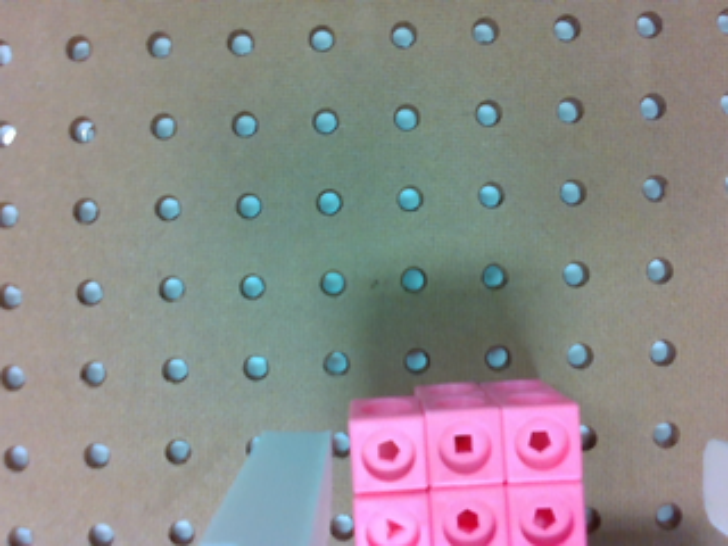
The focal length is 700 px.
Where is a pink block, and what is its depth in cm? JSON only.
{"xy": [385, 426], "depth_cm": 17.4}
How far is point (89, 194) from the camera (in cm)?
21.3
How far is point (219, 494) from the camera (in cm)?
21.3
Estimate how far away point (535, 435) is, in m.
0.180
